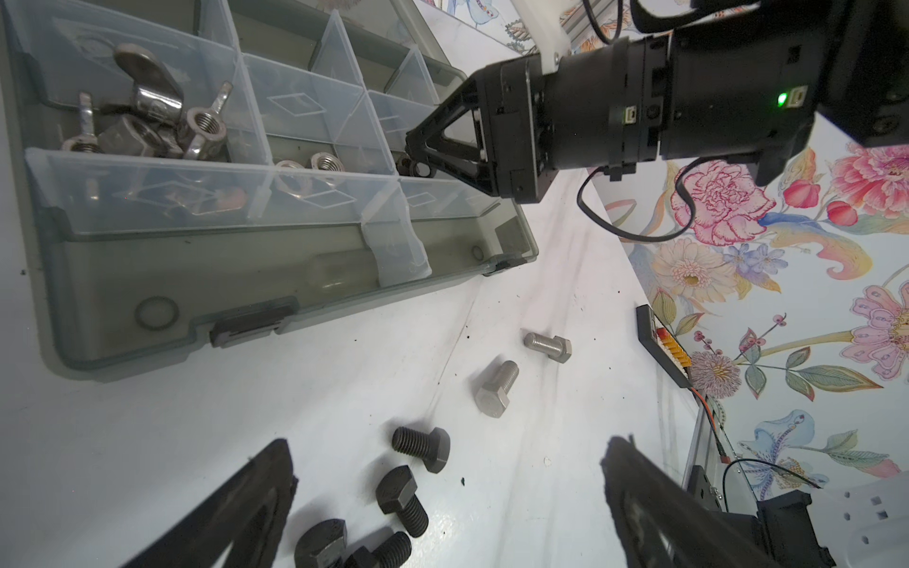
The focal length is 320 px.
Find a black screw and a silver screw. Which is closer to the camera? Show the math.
Black screw: pixel (427, 446), depth: about 20.0 cm
Silver screw: pixel (554, 346), depth: about 32.3 cm
Compare the depths: 20.0 < 32.3
Answer: black screw
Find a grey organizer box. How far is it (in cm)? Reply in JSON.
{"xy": [184, 255], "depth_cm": 16.4}
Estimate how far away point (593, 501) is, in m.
0.308
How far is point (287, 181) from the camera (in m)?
0.159
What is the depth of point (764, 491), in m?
0.602
